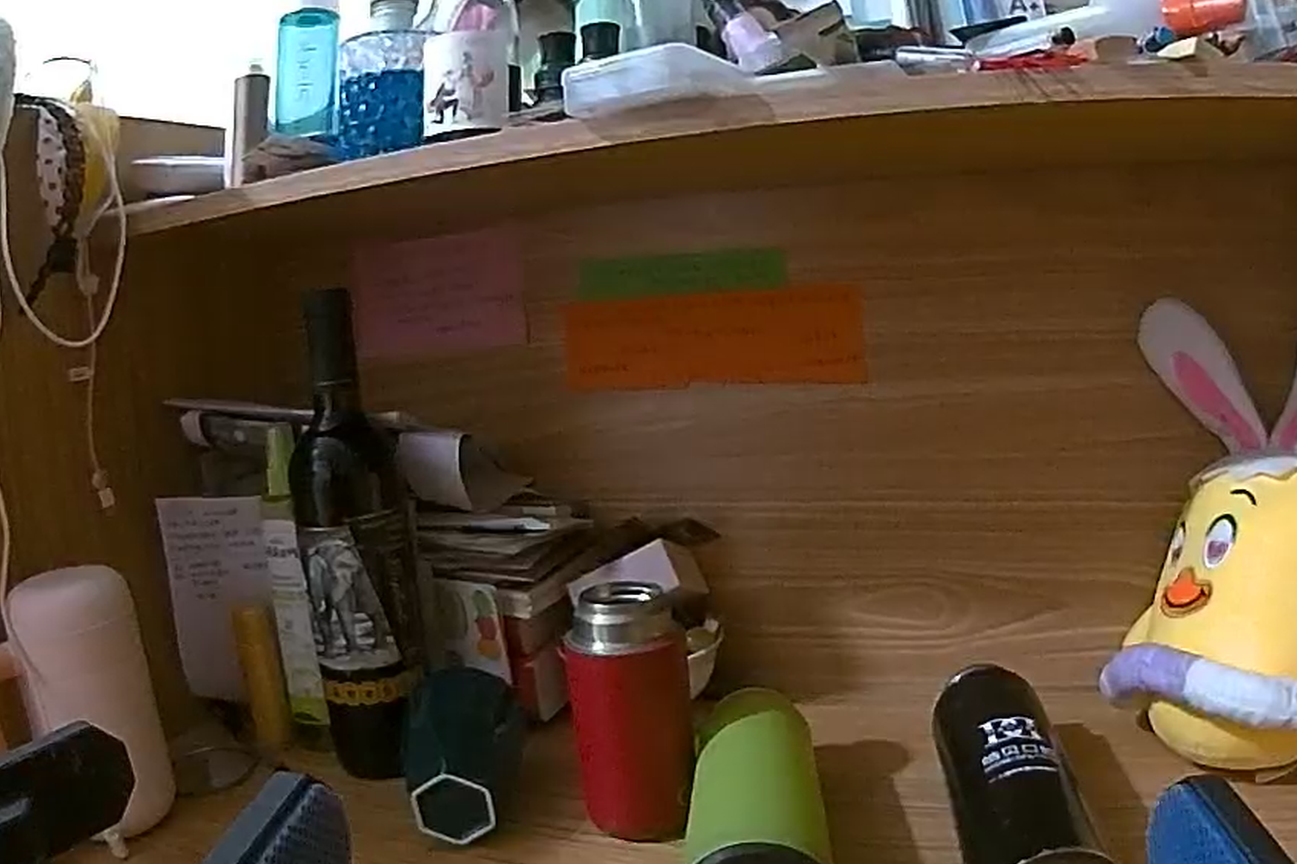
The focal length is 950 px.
Should a gripper that must stay clear of the red cup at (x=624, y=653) avoid moving right from the wine bottle at (x=344, y=480), as seen by the camera?
Yes.
In a horizontally flipped, selfie-style version of this photo, is the chick toy on the right or left?
Left.
Splitting the image down the middle, would the left piece hold more or less of the chick toy than the right piece?
Less.
If the red cup were knocked directly away from the wine bottle at (x=344, y=480), would it slide toward the left or right edge of the picture?
Right.
In OpenGL-style texture coordinates with v = 0 at the bottom of the image, which has the greater v, the wine bottle at (x=344, y=480) or the chick toy?
The wine bottle.
